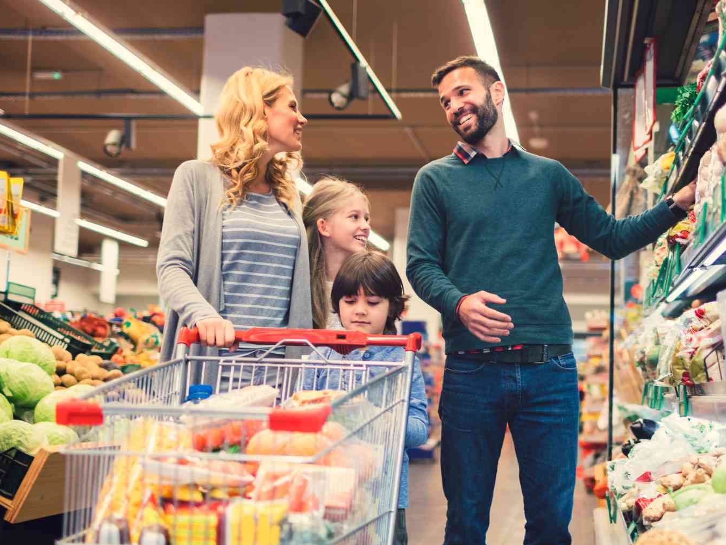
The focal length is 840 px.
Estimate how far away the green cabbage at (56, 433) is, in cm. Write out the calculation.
Endpoints: (33, 424), (78, 439)
True size: about 20.1 cm
Apparent size = sqrt((78 - 33)^2 + (439 - 424)^2) = 47 px
Depth = focal length * true size / apparent size = 840 * 20.1 / 47 = 359.2 cm
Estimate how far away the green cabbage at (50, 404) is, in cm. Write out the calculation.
Endpoints: (33, 422), (68, 390)
True size: about 21.3 cm
Apparent size = sqrt((68 - 33)^2 + (422 - 390)^2) = 47 px
Depth = focal length * true size / apparent size = 840 * 21.3 / 47 = 380.7 cm
